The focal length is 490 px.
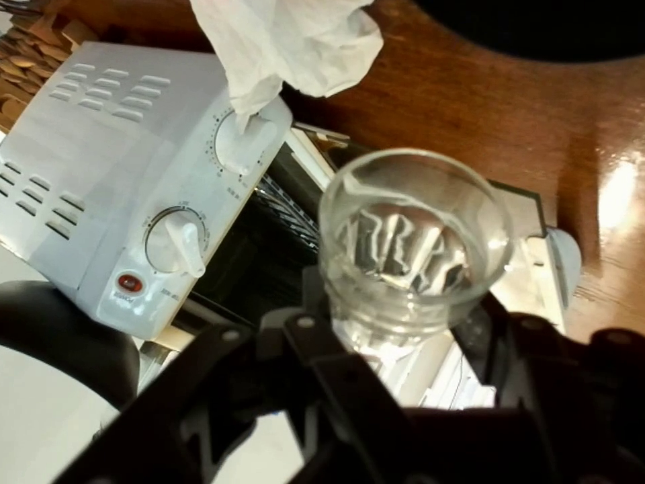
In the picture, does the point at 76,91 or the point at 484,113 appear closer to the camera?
the point at 484,113

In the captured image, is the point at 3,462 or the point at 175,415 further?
the point at 3,462

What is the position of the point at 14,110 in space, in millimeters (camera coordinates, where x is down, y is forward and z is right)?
(-136, 496, -319)

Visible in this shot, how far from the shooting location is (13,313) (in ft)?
0.80

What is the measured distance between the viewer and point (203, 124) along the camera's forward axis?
0.27 meters

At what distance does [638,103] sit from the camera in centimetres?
20.0

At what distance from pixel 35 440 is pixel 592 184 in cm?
222.3

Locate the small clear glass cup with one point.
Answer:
[410, 235]

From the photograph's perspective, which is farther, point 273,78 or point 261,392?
point 273,78

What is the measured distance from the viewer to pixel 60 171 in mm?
318

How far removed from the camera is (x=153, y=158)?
27.5 cm

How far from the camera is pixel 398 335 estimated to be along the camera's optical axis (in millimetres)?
139

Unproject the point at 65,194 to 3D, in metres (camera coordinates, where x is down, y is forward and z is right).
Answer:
(-0.030, 0.306, -0.164)

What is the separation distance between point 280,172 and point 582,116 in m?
0.27

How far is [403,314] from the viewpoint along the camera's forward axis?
0.432 feet

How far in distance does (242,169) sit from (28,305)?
0.14 metres

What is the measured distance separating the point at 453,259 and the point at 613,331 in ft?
0.14

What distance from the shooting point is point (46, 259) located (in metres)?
0.29
